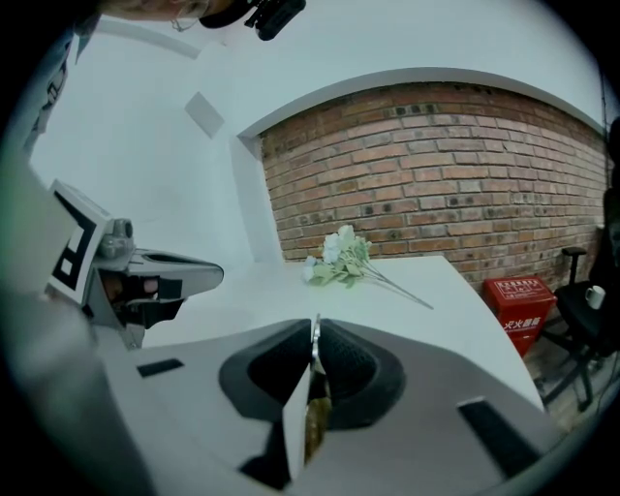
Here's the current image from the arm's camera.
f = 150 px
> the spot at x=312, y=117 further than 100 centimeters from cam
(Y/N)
N
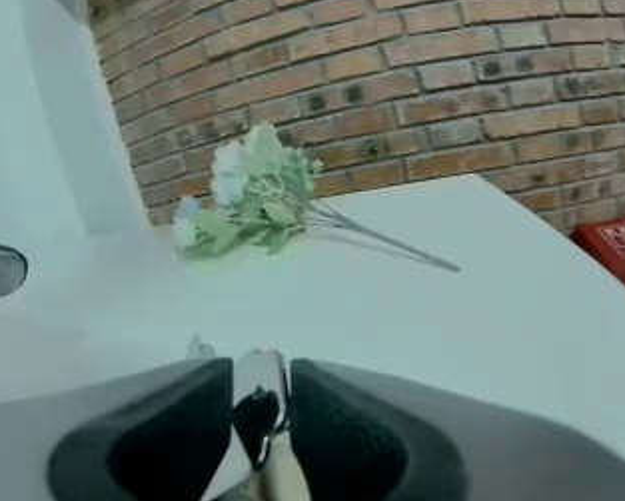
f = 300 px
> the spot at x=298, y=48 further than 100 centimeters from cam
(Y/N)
N
